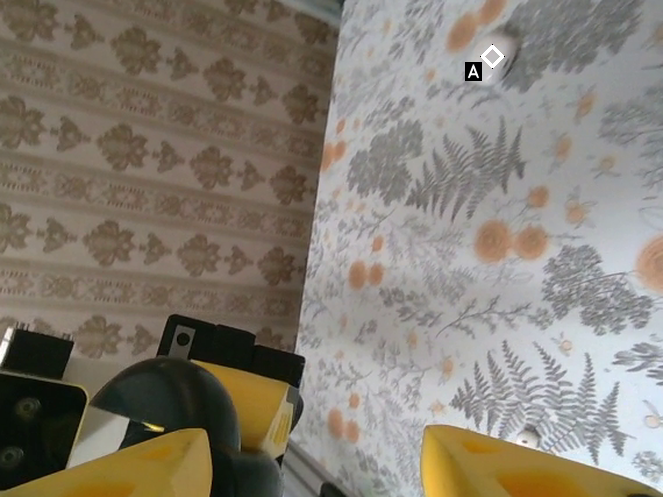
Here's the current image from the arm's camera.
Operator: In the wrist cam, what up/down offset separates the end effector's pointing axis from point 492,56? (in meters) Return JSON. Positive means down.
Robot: {"down_m": -0.078}
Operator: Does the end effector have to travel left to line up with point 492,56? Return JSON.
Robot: {"value": false}
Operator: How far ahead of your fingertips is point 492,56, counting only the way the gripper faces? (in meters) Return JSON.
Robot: {"value_m": 0.402}
